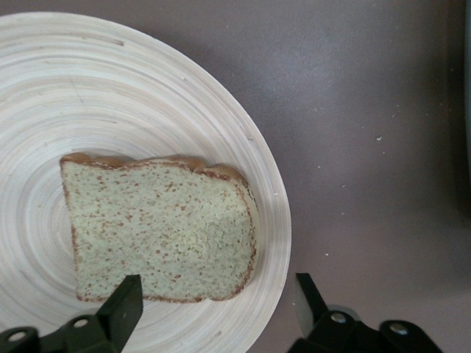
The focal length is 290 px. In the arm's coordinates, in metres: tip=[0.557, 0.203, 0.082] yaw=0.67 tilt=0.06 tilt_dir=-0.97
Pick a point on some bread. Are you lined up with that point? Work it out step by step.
Bread: at (171, 220)
Going straight down, the gripper lands at: (221, 249)
Gap right in the image ≈ -0.036 m
Gap up in the image ≈ 0.020 m
Image right, in the arm's axes = (cos(yaw), sin(yaw)) = (cos(0.67), sin(0.67)) = (0.784, 0.621)
Image up, in the arm's axes = (-sin(yaw), cos(yaw)) = (-0.621, 0.784)
Move = gap right × image right + gap up × image up = -0.036 × (0.784, 0.621) + 0.020 × (-0.621, 0.784) = (-0.041, -0.007) m
New position = tip + move = (0.557, 0.203) + (-0.041, -0.007) = (0.516, 0.196) m
Length of the move = √((-0.041)² + (-0.007)²) = 0.042 m
Lined up (within 0.02 m)? 0.042 ≥ 0.02, so no
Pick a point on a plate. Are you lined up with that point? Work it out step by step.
Plate: at (90, 84)
Going straight down, the gripper lands at: (221, 249)
Gap right in the image ≈ -0.087 m
Gap up in the image ≈ 0.117 m
Image right, in the arm's axes = (cos(yaw), sin(yaw)) = (cos(0.67), sin(0.67)) = (0.784, 0.621)
Image up, in the arm's axes = (-sin(yaw), cos(yaw)) = (-0.621, 0.784)
Move = gap right × image right + gap up × image up = -0.087 × (0.784, 0.621) + 0.117 × (-0.621, 0.784) = (-0.141, 0.038) m
New position = tip + move = (0.557, 0.203) + (-0.141, 0.038) = (0.416, 0.241) m
Length of the move = √((-0.141)² + 0.038²) = 0.146 m
Lined up (within 0.02 m)? 0.146 ≥ 0.02, so no
